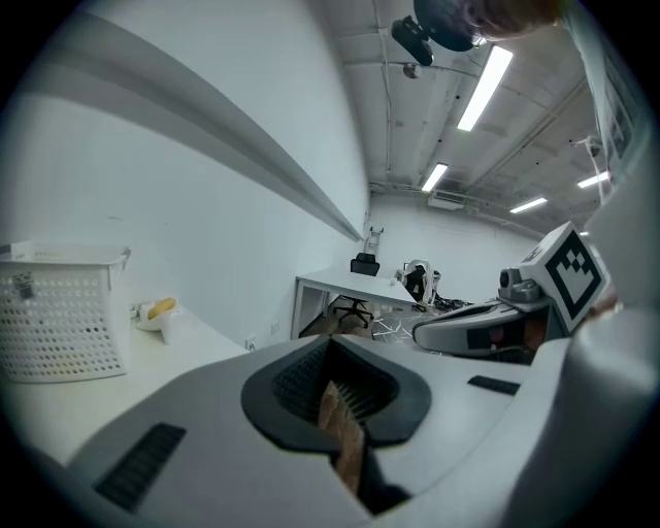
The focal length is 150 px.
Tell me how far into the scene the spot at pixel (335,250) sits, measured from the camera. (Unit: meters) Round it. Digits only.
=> 2.4
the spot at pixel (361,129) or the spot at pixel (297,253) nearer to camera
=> spot at pixel (297,253)
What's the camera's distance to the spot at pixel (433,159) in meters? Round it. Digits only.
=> 2.7
